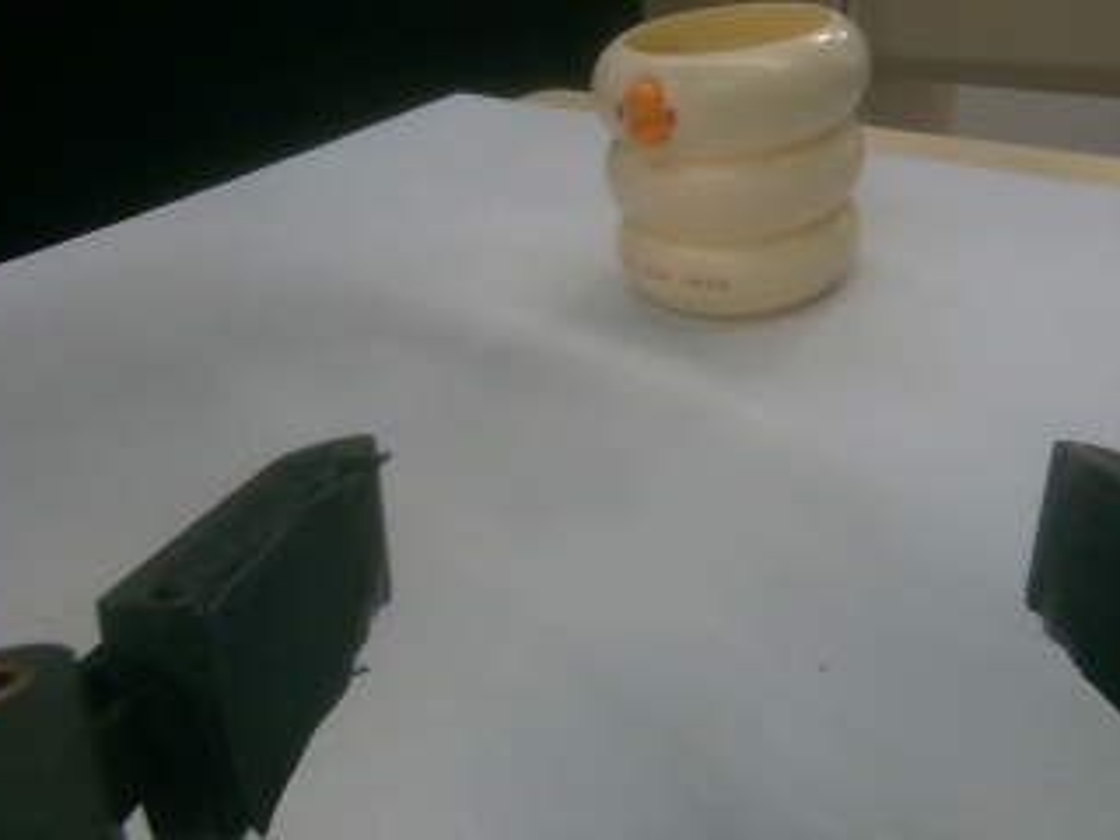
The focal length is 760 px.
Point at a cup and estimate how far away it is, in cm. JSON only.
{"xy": [736, 173], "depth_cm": 26.8}
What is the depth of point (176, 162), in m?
0.567
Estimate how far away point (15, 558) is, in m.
0.246
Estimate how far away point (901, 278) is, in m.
0.318
